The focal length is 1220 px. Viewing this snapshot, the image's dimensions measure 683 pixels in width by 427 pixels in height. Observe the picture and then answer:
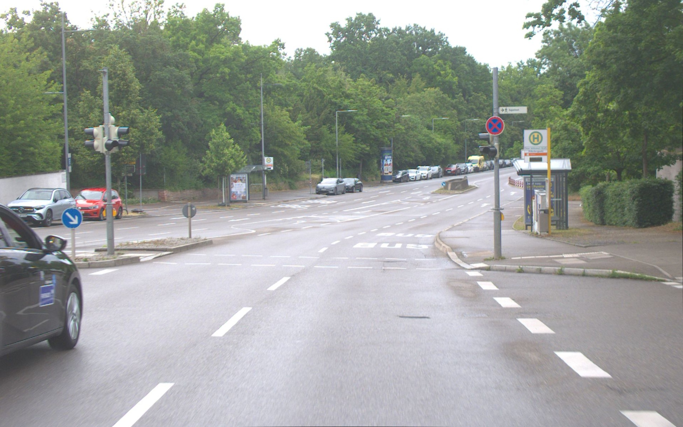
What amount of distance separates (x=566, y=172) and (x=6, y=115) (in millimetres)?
32410

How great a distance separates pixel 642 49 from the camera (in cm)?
3613

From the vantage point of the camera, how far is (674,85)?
118 feet

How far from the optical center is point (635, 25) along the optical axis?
115 ft

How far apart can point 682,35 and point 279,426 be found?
2847 cm

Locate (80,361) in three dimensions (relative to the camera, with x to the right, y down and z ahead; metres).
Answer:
(-2.34, 1.37, 11.06)

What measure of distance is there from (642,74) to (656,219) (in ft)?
25.2

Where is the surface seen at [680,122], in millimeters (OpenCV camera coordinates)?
(12625, -3166, 45066)

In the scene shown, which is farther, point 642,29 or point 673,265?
point 642,29

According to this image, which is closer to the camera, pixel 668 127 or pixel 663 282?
pixel 663 282

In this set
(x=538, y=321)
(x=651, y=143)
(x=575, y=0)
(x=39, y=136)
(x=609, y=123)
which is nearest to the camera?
(x=538, y=321)

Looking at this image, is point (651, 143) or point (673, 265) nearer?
point (673, 265)

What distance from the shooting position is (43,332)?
33.2 feet

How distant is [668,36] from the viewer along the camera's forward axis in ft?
114

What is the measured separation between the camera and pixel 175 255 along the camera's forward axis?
1116 inches

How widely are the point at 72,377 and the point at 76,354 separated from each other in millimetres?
1294

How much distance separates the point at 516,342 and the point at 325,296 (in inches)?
234

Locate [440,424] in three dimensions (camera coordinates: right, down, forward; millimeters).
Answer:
(682, 1443, 8235)

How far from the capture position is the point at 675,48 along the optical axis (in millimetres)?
37514

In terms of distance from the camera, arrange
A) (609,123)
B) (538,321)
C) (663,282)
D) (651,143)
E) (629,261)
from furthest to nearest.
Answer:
(651,143)
(609,123)
(629,261)
(663,282)
(538,321)

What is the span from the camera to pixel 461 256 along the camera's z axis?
29.2 meters

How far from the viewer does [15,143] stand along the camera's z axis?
6483 cm

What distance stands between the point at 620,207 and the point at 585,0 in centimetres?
1527
